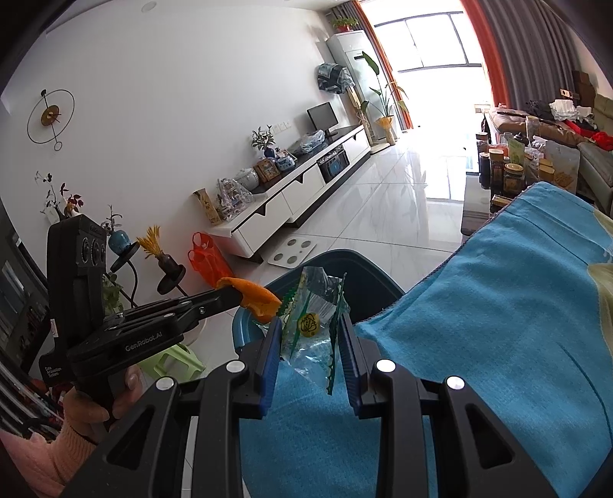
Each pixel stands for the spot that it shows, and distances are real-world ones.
* **the spot at pixel (209, 335) → the spot at pixel (397, 452) length:** 1.44 metres
* **pixel of the sky-blue towel-like cloth:** (497, 326)
* **d(the round yellow sticker at pixel (310, 326), the spot at pixel (317, 377)):** 0.03 metres
* **the spot at pixel (250, 99)–the spot at pixel (130, 194) distance:** 1.26 metres
